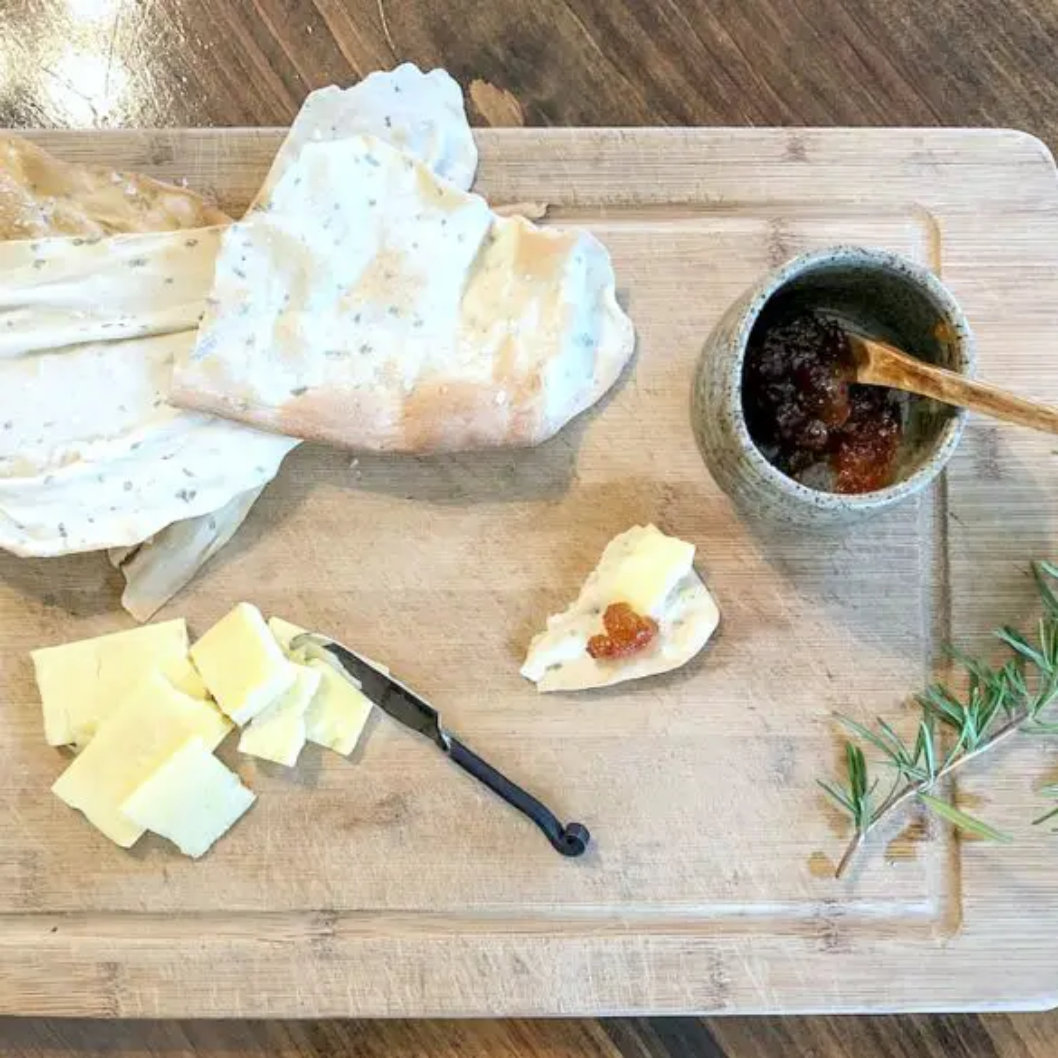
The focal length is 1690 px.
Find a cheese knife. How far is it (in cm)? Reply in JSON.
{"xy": [442, 740], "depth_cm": 62.1}
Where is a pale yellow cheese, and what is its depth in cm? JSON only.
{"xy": [134, 753], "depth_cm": 62.0}
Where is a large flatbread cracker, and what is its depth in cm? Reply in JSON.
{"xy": [400, 313], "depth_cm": 62.5}
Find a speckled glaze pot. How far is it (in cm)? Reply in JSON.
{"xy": [876, 315], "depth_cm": 62.3}
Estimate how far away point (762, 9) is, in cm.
71.8
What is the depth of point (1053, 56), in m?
0.72
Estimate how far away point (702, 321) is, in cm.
65.2
